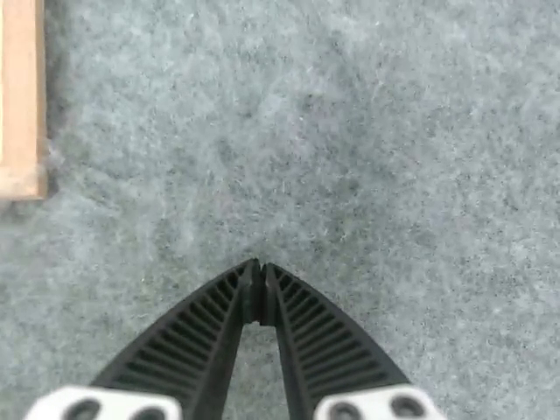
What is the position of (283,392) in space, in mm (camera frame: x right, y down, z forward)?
(-1, 65, 140)

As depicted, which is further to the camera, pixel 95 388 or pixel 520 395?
pixel 520 395

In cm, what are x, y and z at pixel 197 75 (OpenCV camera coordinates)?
(-3.5, -5.2, 15.3)

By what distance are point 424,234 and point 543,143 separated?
0.267 feet

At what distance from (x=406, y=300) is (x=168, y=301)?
92 mm

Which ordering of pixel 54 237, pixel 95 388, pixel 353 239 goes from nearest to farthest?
pixel 95 388 < pixel 54 237 < pixel 353 239

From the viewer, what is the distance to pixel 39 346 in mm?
126

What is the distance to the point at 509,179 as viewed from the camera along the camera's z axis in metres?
0.182

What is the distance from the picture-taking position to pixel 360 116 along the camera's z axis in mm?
168

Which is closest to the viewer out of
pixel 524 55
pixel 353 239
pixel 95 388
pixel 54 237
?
pixel 95 388

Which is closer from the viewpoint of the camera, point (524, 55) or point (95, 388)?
point (95, 388)

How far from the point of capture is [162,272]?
0.138 meters

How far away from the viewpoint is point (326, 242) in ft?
0.510

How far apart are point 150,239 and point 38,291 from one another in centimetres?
3.8

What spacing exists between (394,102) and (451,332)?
10.0cm

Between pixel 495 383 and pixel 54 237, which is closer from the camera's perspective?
pixel 54 237

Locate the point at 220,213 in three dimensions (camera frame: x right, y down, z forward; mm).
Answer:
(-25, 1, 147)

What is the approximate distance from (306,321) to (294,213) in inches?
2.25

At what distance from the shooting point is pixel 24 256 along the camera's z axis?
12.9 cm

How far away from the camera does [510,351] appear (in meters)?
0.169

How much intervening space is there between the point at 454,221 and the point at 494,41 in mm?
94

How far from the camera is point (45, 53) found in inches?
5.54

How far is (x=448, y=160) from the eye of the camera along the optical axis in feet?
0.576
